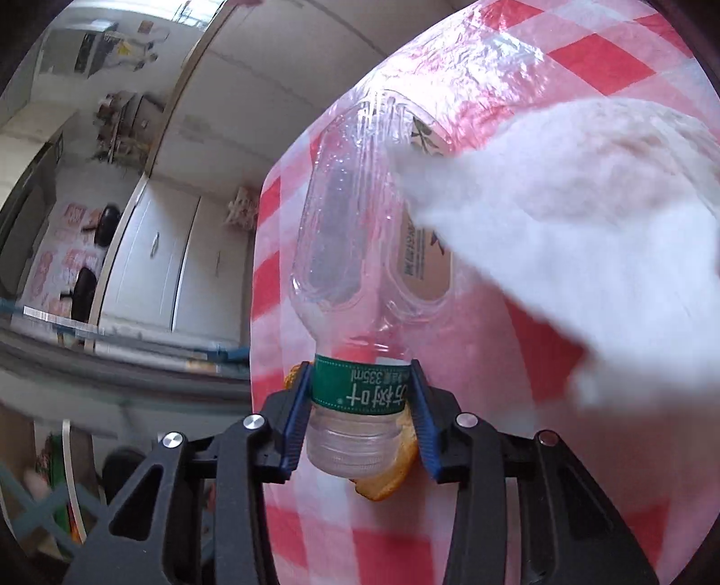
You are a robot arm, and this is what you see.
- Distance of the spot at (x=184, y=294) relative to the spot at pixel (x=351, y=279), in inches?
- 47.7 in
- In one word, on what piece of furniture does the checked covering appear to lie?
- Table
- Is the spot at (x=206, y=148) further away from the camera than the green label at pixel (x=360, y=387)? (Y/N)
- Y
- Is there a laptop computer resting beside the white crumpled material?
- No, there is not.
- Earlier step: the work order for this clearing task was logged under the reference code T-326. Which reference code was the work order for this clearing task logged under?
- The work order was logged under the reference code T-326.
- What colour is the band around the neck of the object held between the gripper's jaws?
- The band is green with white lettering.
